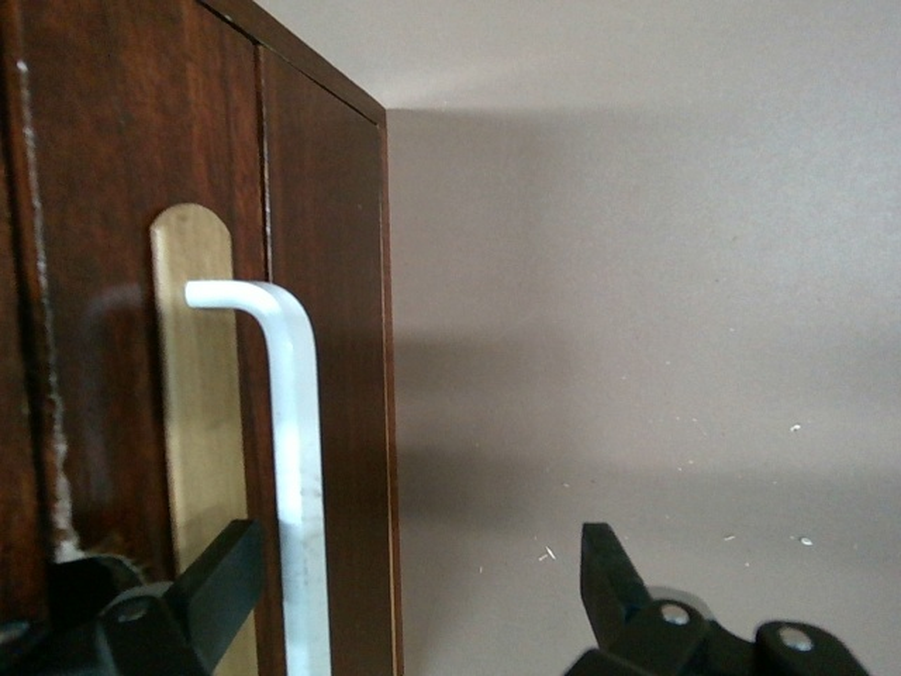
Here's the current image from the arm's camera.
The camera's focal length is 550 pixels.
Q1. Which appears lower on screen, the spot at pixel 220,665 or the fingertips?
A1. The spot at pixel 220,665

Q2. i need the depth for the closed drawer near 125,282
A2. 13.3 cm

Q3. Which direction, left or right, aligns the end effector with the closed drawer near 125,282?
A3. Left

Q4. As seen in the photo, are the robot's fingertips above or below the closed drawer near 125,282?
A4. Below

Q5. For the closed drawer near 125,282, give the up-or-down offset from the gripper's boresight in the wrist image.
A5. Up by 8.0 cm

